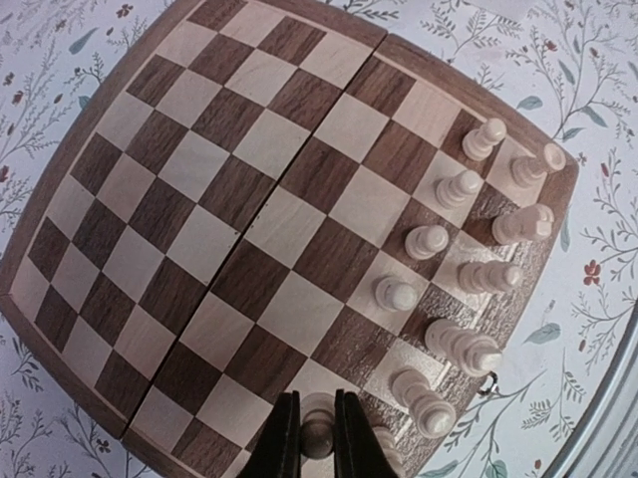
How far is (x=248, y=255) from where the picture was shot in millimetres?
159

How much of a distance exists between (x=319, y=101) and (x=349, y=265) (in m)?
0.09

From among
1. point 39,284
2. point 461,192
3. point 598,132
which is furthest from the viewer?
point 598,132

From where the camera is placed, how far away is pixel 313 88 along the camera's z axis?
169 millimetres

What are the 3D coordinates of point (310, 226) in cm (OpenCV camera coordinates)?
(-0.3, -0.4, 16.0)

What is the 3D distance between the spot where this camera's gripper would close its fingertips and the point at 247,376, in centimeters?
6.9

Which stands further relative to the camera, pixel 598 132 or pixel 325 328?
pixel 598 132

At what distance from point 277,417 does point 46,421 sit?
23.6 centimetres

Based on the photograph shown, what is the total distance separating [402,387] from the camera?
5.55 inches

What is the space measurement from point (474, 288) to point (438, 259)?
23 millimetres

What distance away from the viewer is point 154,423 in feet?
0.49

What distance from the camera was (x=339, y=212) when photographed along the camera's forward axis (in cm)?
16.0

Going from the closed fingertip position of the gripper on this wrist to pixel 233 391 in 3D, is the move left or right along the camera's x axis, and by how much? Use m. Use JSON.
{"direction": "left", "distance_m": 0.040}

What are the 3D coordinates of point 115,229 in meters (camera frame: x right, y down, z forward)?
(-0.109, -0.002, 0.163)

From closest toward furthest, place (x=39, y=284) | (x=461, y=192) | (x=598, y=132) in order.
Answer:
1. (x=461, y=192)
2. (x=39, y=284)
3. (x=598, y=132)

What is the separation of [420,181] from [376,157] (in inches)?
0.98

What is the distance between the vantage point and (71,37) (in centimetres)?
21.3

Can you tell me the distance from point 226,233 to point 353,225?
0.06 meters

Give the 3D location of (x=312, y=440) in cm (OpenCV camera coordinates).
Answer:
(-0.1, 5.7, 8.2)

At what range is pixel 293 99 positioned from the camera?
0.554 feet

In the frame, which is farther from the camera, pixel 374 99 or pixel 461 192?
pixel 374 99

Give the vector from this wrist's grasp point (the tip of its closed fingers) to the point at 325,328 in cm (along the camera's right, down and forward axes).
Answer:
(0.4, -0.8, 6.0)

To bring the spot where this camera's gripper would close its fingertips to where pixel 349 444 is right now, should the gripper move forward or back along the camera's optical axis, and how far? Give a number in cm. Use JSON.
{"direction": "back", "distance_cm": 2.9}

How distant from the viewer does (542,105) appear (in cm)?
19.3

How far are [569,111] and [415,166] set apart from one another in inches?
6.03

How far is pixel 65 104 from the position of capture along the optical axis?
20.3 cm

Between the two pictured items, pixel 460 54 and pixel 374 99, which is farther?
pixel 460 54
